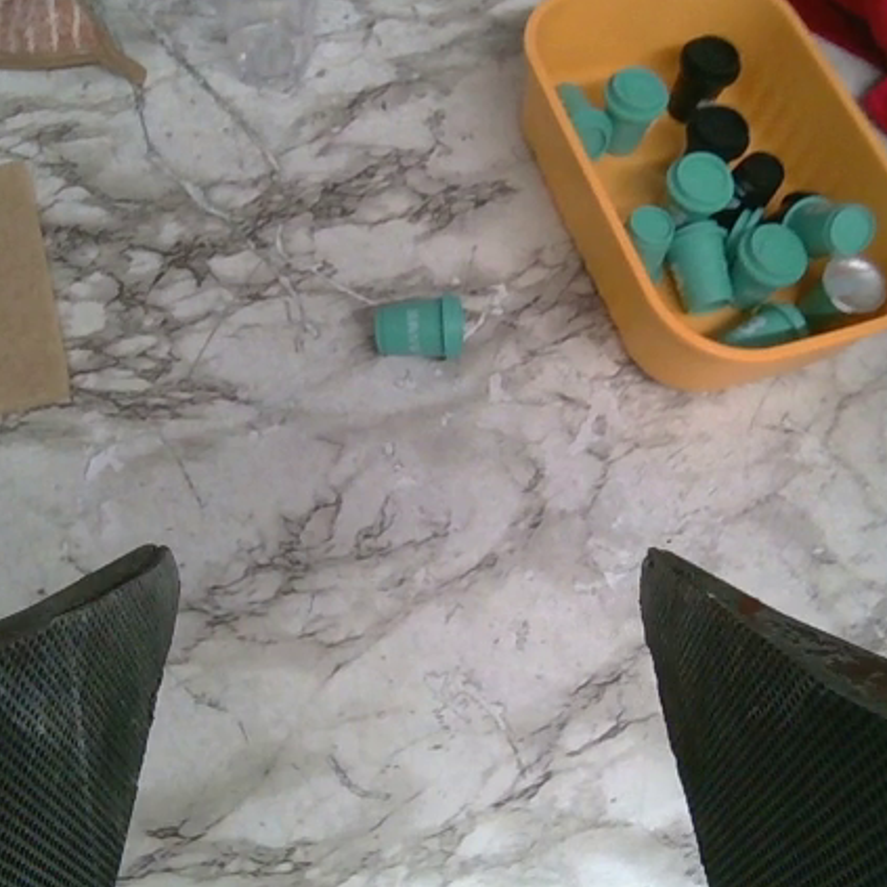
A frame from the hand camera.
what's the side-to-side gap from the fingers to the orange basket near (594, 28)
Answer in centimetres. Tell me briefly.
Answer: From here, 11.1 cm to the right.
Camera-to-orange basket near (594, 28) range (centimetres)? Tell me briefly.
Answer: About 47.4 cm from the camera.
